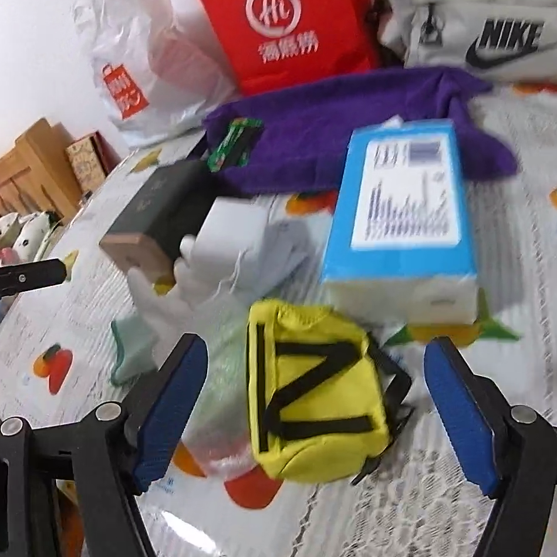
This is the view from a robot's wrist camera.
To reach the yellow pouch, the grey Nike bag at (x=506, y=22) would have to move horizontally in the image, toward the left.
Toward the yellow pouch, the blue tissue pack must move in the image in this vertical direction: down.
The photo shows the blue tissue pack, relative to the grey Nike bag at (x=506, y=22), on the left.
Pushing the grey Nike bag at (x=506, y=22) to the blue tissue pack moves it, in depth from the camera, closer
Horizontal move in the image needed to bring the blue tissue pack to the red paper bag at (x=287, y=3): left.
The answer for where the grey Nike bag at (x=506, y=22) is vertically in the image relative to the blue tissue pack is up.
